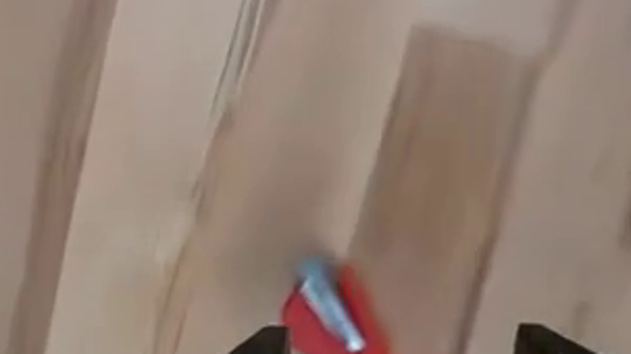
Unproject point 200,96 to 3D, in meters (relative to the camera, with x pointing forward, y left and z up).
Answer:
(0.208, 0.034, 0.024)

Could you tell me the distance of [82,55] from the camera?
0.212 meters

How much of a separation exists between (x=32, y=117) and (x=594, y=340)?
18.6 cm

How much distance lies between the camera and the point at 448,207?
20.1cm

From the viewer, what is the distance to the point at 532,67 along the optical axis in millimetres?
196

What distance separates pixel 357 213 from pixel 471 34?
6.2cm

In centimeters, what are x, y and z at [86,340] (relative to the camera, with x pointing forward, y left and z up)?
(21.8, 7.4, -5.3)

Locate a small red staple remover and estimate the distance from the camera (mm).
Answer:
(336,336), 197 mm

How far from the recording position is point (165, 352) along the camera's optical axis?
0.704ft

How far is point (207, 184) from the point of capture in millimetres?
210

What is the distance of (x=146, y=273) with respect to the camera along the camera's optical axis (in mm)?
214

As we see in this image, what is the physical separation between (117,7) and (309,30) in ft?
0.191

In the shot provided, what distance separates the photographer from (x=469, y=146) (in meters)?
0.199

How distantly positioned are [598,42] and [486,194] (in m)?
0.054

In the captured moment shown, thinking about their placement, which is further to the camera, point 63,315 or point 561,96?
point 63,315

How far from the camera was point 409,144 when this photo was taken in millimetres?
202
